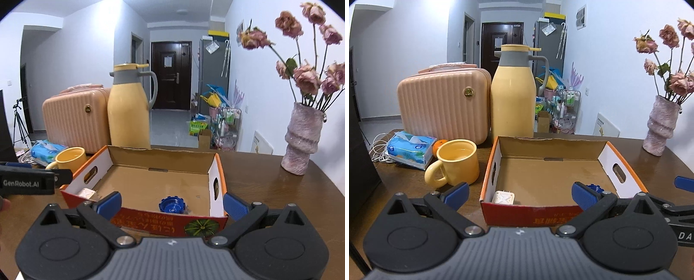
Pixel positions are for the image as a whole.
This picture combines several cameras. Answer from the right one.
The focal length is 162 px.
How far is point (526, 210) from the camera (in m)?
0.238
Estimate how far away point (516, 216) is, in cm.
25.0
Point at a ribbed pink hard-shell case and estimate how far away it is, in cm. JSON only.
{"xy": [443, 108], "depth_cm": 42.2}
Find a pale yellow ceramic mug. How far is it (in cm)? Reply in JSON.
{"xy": [457, 164], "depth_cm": 31.7}
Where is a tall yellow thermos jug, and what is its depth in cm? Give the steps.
Location: (513, 94)
Opposite edges: (490, 90), (536, 95)
Size in pixels = √((536 − 490)² + (95 − 90)²) = 46 px
Physical size ≈ 13.2 cm
Distance from the camera = focal length × physical size ÷ size in pixels = 162 × 13.2 ÷ 46 = 46.5 cm
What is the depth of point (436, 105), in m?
0.415
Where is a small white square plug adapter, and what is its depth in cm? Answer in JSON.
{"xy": [503, 197], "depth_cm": 29.2}
